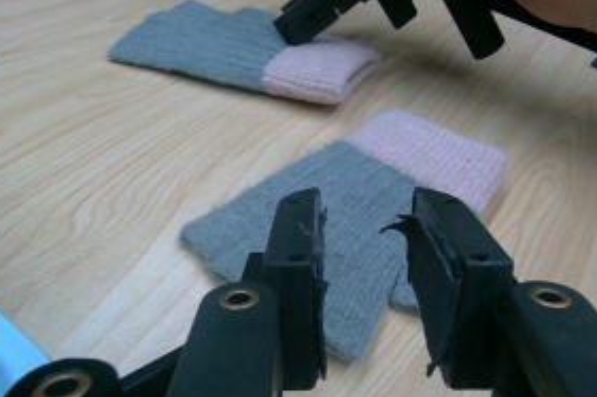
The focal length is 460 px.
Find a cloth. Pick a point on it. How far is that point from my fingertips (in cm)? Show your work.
Where the fingertips would meet: at (377, 264), depth ≈ 11.2 cm
Cloth: at (224, 47), depth ≈ 29.0 cm
Forward = object depth - fingertip depth = 29.0 - 11.2 = 17.8 cm
Right of the fingertips ≈ -8.0 cm
Down from the fingertips ≈ -12.6 cm
Total distance = sqrt(forward^2 + right^2 + down^2) = sqrt(17.8^2 + (-8.0)^2 + (-12.6)^2) = 23.2 cm
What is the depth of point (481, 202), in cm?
22.6
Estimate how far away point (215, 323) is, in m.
0.070
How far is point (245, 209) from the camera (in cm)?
20.6
